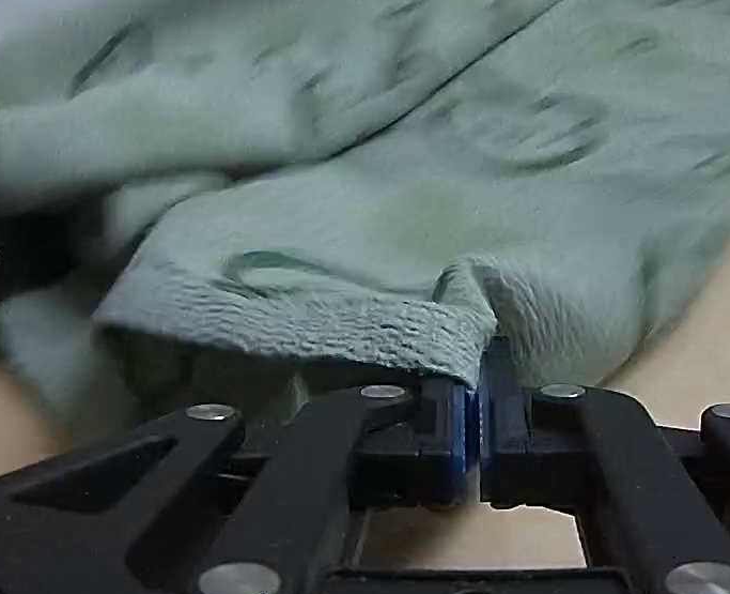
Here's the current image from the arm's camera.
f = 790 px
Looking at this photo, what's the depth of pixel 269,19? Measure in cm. Roughly 32.2 cm.
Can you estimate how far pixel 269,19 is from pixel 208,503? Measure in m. Roughly 0.277 m.
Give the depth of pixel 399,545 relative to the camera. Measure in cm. Roughly 17.3 cm.
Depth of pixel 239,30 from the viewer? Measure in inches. Roughly 12.4 in.
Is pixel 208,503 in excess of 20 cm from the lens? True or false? False.
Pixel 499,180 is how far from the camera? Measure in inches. Roughly 9.7 in.
